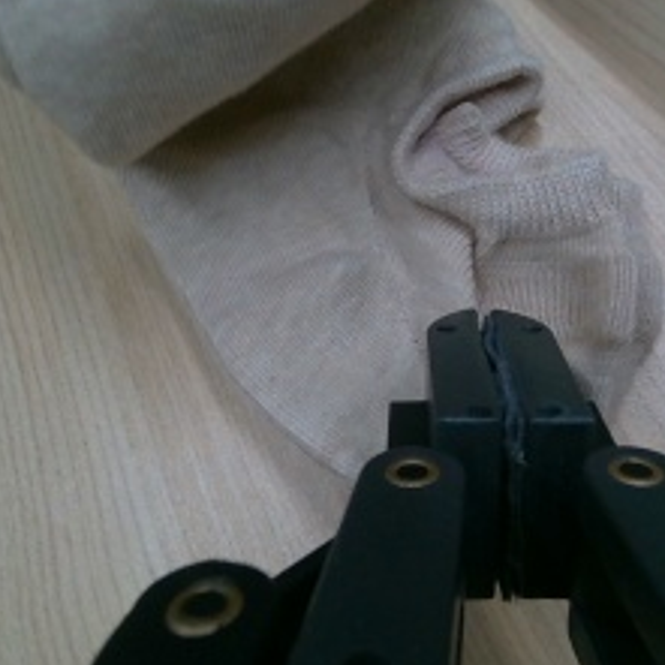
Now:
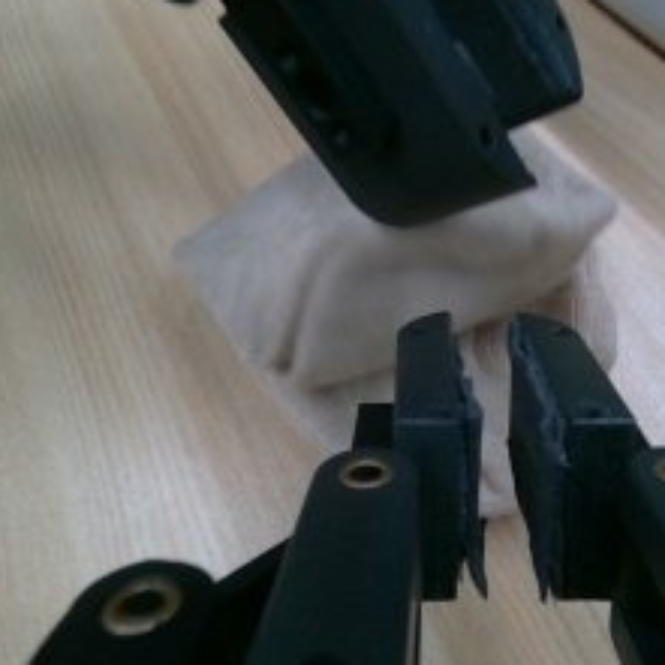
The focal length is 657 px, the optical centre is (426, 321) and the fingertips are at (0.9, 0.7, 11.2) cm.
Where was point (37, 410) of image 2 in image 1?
out of view
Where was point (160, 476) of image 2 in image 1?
[97, 473]
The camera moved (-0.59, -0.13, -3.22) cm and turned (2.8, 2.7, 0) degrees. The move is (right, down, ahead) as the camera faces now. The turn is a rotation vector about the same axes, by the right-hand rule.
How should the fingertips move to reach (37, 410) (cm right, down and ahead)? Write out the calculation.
Same point in image 1: out of view, so can't triangulate
Depth by eye ≈ 15.7 cm
Right of the camera = (x − centre x) × depth ÷ focal length = (37 − 426) × 15.7 ÷ 657 = -9.3 cm
Down from the camera = (y − centre y) × depth ÷ focal length = (410 − 321) × 15.7 ÷ 657 = 2.1 cm
From the fingertips = (right, down, depth) − fingertips = (-9.3, 2.1, 15.7) − (0.9, 0.7, 11.2) = (-10.2, 1.4, 4.5) cm
Between the fingers? no
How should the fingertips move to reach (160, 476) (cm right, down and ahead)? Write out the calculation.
Same point in image 1: (97, 473)
Lens distortion: small
Corrected for the turn = (97, 473) rotated by (-2.8, -2.7, 0) degrees = (53, 512)
Shift in x = 53 − 160 = -107 px
Pixels from centre = 53 − 426 = -373 px
Depth = (focal length × move right − pixels from centre × move ahead) ÷ shift = (657 × (-0.59) − (-373) × (-3.22)) ÷ (-107) = (-387.63 − 1201.06) ÷ (-107) = -1588.69 ÷ (-107) = 14.8 cm
Right of the camera = (x − centre x) × depth ÷ focal length = (160 − 426) × 14.8 ÷ 657 = -6.0 cm
Down from the camera = (y − centre y) × depth ÷ focal length = (476 − 321) × 14.8 ÷ 657 = 3.5 cm
From the fingertips = (right, down, depth) − fingertips = (-6.0, 3.5, 14.8) − (0.9, 0.7, 11.2) = (-6.9, 2.8, 3.6) cm
Between the fingers? no
